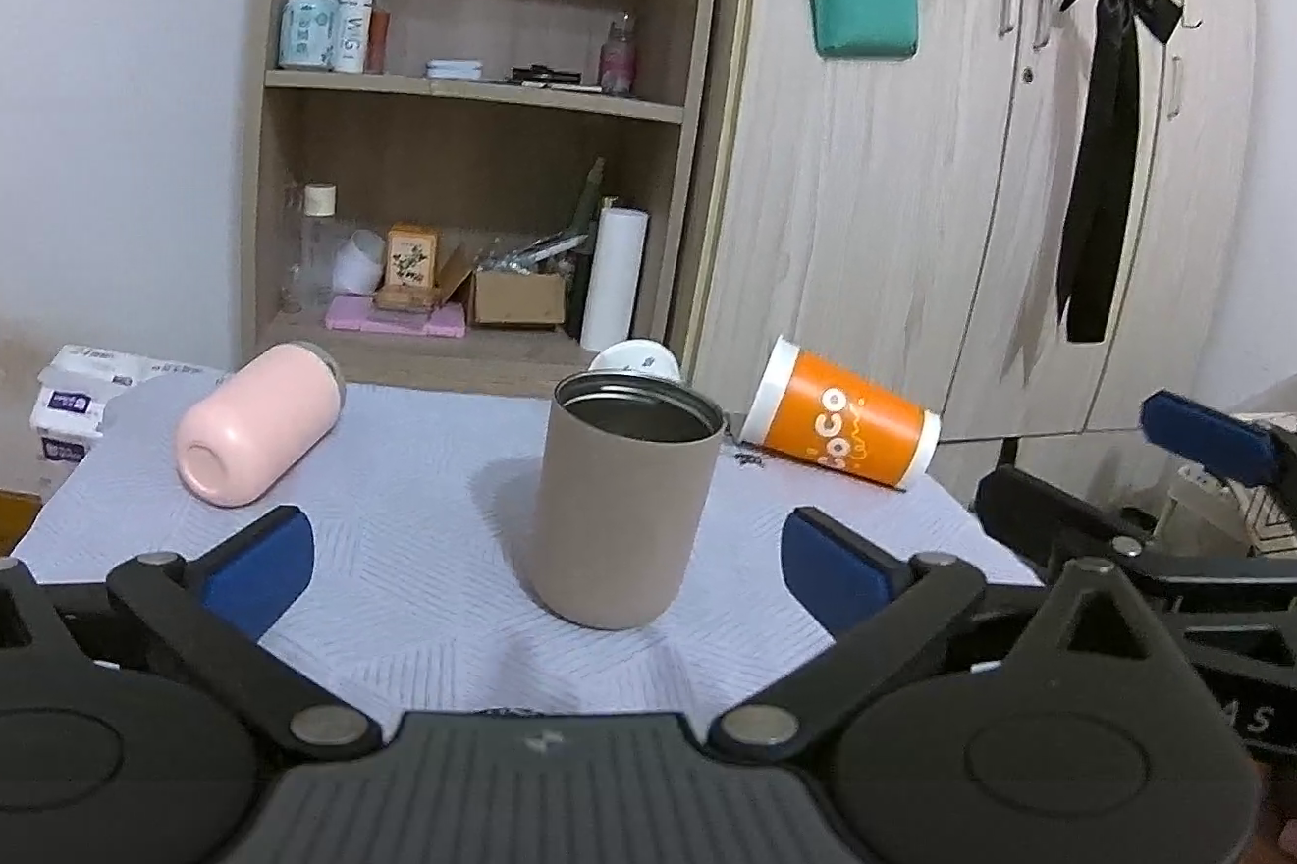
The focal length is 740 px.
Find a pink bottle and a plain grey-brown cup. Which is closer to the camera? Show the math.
Pink bottle: at (276, 406), depth ≈ 38.7 cm
Plain grey-brown cup: at (630, 451), depth ≈ 28.6 cm
Compare the depths: 28.6 < 38.7
Closer to the camera: plain grey-brown cup
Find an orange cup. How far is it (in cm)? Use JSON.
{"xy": [816, 411], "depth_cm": 47.6}
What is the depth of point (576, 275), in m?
0.960
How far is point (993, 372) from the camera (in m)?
0.877
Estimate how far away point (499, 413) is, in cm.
52.9
